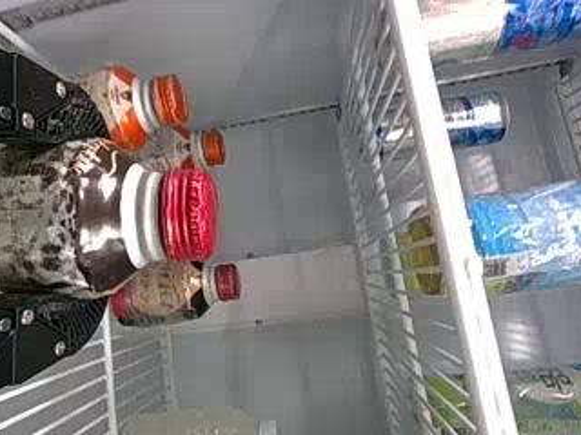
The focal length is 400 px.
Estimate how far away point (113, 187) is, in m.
0.154
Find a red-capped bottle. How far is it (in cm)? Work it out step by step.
Location: (142, 106)
Opposite edges: (120, 65), (157, 130)
Span in the image = √((157 − 120)² + (130 − 65)²) = 75 px
True span ≈ 5.4 cm
Distance from the camera = focal length × true span ÷ span in the image = 400 × 5.4 ÷ 75 = 28.8 cm
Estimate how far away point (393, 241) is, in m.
0.349
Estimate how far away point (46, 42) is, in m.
0.343
